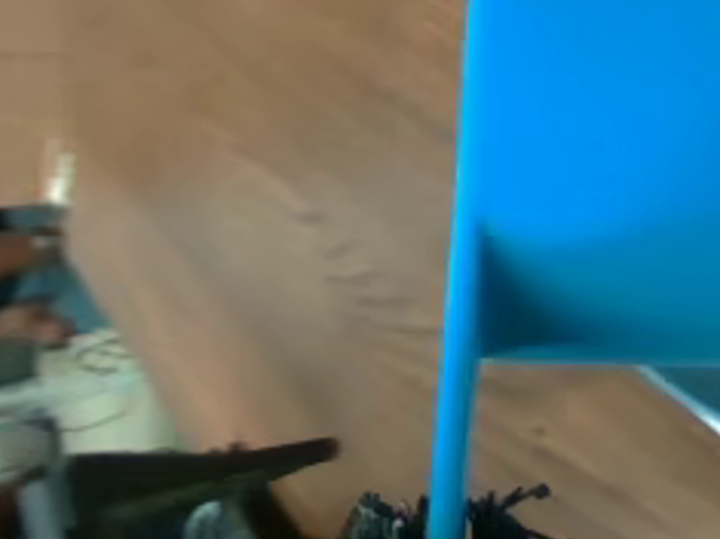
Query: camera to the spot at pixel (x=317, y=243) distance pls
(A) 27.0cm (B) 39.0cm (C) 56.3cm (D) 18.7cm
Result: C
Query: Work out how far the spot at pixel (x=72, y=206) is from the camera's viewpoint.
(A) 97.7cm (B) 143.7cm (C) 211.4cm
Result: A
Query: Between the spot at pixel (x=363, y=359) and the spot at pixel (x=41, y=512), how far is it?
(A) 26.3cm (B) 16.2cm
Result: A
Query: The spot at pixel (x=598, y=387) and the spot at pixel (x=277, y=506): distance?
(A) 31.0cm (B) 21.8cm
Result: A
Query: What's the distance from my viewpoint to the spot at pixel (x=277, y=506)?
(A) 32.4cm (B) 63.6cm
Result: B
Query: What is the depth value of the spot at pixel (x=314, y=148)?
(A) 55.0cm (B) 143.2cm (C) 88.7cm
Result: A
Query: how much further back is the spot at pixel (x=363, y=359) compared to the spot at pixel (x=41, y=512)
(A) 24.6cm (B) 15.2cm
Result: A
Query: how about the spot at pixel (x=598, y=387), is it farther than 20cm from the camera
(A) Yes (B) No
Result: A
